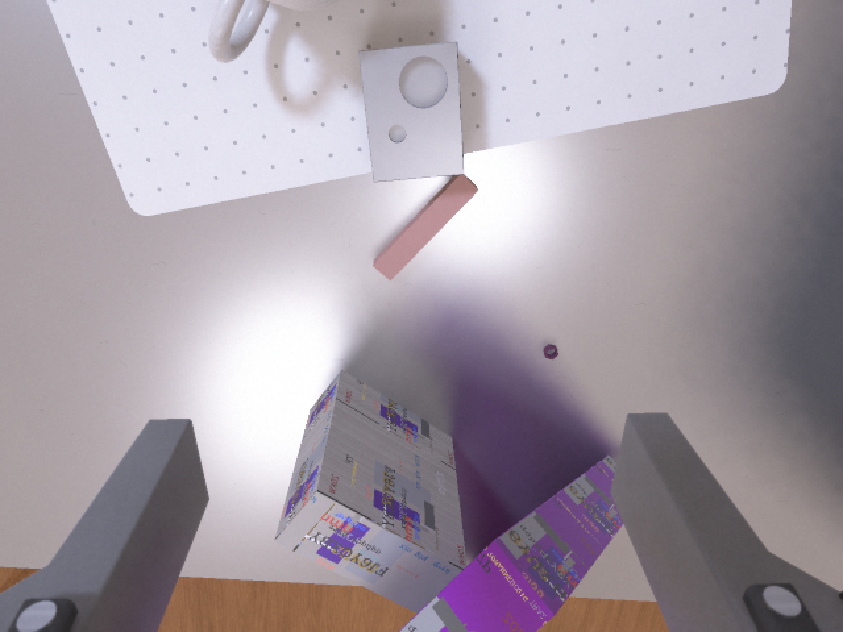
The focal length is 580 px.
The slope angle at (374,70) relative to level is 0°.
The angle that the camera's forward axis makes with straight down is 25°.
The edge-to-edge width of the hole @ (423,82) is 0.03 metres.
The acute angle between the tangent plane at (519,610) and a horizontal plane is 41°.
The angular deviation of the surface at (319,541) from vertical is 90°.
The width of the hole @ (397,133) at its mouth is 0.01 metres.
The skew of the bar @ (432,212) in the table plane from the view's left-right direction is 47°.
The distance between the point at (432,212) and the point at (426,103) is 0.07 metres.
